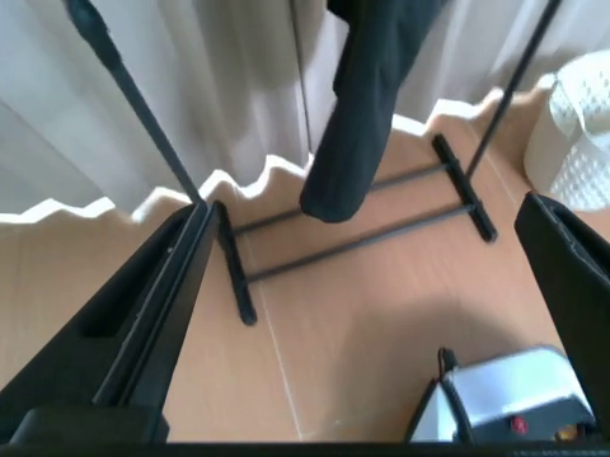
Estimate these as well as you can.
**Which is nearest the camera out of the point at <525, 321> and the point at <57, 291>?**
point at <525, 321>

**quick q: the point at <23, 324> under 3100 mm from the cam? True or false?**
True.

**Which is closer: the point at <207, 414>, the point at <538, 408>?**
point at <538, 408>

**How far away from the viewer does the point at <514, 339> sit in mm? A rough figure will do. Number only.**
1098

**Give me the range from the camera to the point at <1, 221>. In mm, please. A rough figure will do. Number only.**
1397

